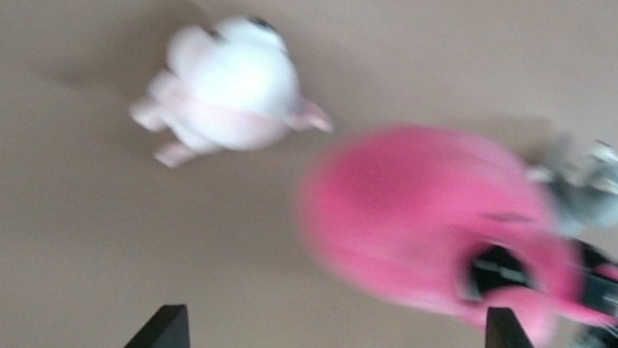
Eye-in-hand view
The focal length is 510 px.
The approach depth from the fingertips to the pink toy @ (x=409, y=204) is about 0.129 meters.
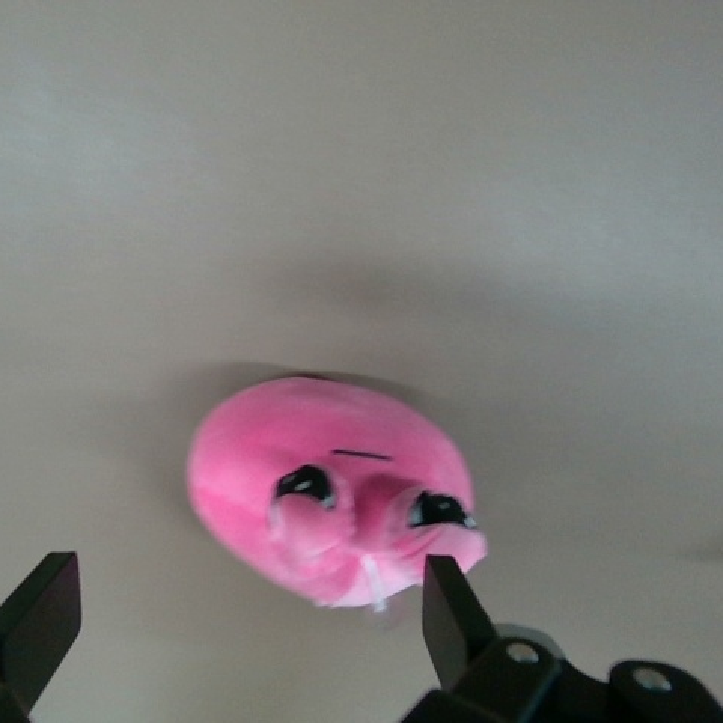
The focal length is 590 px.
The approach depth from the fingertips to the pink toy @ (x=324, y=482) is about 0.131 meters.
